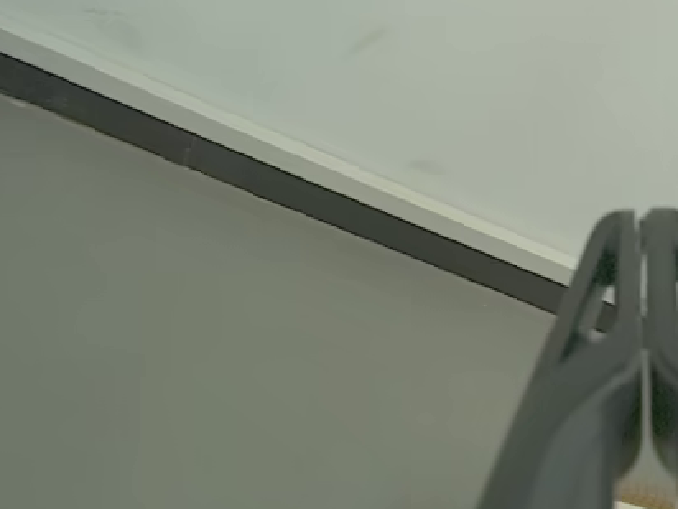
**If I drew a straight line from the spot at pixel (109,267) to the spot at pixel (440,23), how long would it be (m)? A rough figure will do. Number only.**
0.31

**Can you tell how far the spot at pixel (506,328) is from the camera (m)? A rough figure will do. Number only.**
0.73

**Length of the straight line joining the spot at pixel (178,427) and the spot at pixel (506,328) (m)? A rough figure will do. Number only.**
0.28

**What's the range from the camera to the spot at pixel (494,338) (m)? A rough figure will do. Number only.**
0.73

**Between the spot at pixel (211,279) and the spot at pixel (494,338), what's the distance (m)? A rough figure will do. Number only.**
0.24

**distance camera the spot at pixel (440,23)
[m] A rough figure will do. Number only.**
0.61

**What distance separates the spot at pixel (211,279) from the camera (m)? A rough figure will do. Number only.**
0.71

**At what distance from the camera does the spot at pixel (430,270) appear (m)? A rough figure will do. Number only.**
0.76

